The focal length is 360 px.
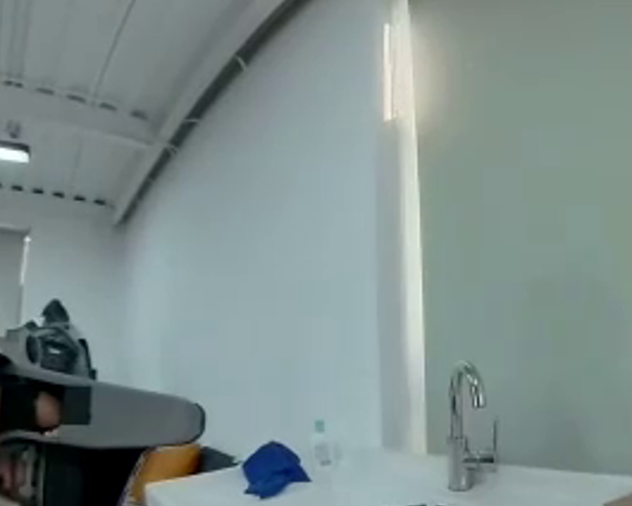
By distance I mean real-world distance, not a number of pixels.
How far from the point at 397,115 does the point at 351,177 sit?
278mm

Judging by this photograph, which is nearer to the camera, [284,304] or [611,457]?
[611,457]

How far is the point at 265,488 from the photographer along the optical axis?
672mm

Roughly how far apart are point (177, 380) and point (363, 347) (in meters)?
1.626

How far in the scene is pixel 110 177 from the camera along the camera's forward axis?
383.4 centimetres

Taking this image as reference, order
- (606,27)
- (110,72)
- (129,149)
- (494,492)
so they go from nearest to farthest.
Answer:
(494,492) → (606,27) → (110,72) → (129,149)

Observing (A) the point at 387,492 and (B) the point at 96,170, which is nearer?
(A) the point at 387,492

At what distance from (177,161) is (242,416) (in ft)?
7.070

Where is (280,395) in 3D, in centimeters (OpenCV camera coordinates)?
(-14.3, 50.0, 122.6)

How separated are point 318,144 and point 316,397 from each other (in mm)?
900

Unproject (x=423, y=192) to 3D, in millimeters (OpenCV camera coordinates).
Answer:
(335, -203, 1120)

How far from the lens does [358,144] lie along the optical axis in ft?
3.824

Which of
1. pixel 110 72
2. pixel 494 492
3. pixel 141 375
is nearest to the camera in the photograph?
pixel 494 492

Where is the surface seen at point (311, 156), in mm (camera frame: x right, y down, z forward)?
(-24, -363, 1376)

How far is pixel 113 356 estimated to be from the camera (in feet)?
12.523

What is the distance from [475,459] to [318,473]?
0.412 m

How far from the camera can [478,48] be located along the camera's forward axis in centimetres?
107.1

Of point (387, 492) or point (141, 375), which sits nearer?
point (387, 492)

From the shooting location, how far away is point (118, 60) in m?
2.332

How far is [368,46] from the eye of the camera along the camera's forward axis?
1.270 m

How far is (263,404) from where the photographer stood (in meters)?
1.310

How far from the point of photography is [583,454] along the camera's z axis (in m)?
0.560

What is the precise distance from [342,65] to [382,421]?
127.9 centimetres
